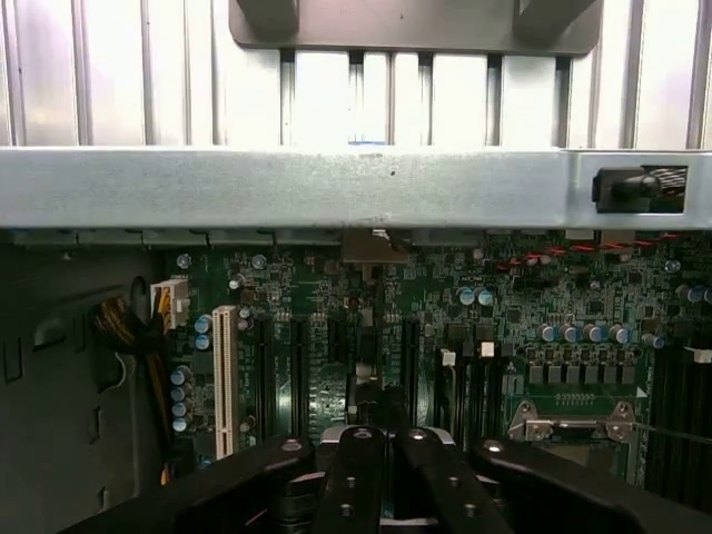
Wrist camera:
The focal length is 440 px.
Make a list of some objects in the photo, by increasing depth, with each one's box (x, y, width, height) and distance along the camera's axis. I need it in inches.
silver metal bar: [0, 147, 712, 83]; 3.5 in
red wire: [497, 233, 183, 38]; 8.5 in
white power connector: [150, 278, 40, 51]; 9.0 in
white expansion slot: [212, 306, 27, 153]; 9.1 in
blue capacitor: [475, 288, 19, 18]; 9.2 in
black ram slot: [290, 318, 19, 118]; 9.3 in
blue capacitor: [456, 287, 20, 19]; 9.3 in
blue capacitor: [194, 314, 18, 20]; 9.3 in
green motherboard: [167, 231, 545, 253]; 9.3 in
blue capacitor: [195, 334, 15, 16]; 9.4 in
blue capacitor: [536, 324, 19, 19]; 9.4 in
black ram slot: [254, 318, 22, 124]; 9.4 in
black ram slot: [327, 318, 21, 46]; 9.4 in
blue capacitor: [170, 365, 22, 21]; 9.4 in
black ram slot: [484, 353, 21, 83]; 9.4 in
black ram slot: [400, 319, 19, 107]; 9.5 in
black ram slot: [469, 357, 17, 87]; 9.5 in
blue capacitor: [642, 333, 23, 16]; 9.5 in
black ram slot: [452, 350, 16, 97]; 9.6 in

